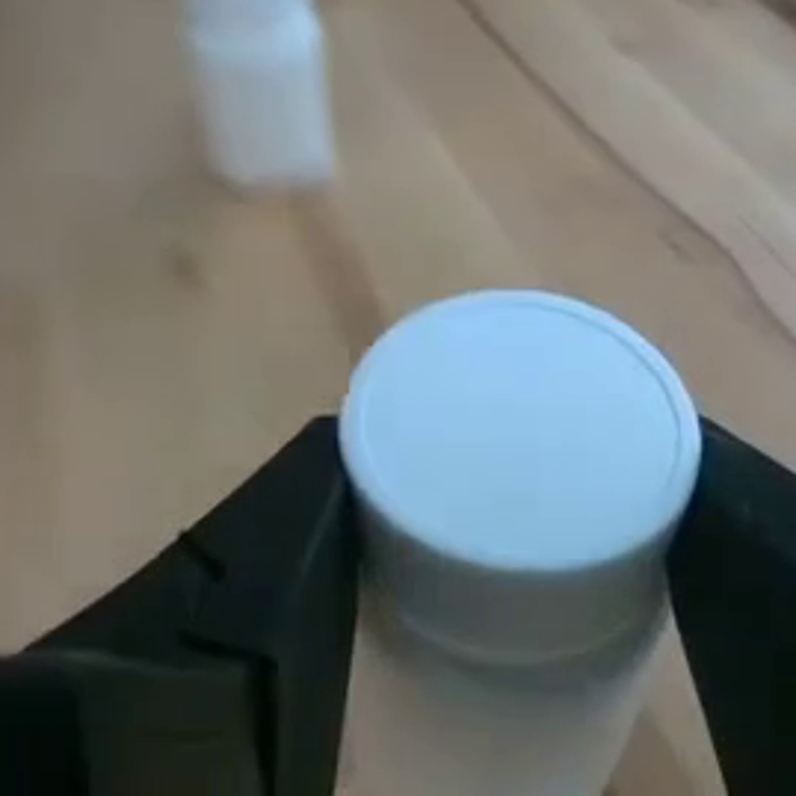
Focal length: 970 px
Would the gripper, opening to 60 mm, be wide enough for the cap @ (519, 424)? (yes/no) Yes
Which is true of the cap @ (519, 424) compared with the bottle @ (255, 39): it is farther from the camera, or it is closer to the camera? Closer
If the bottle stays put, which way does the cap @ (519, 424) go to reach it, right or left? Left
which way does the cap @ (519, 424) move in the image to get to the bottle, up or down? Up
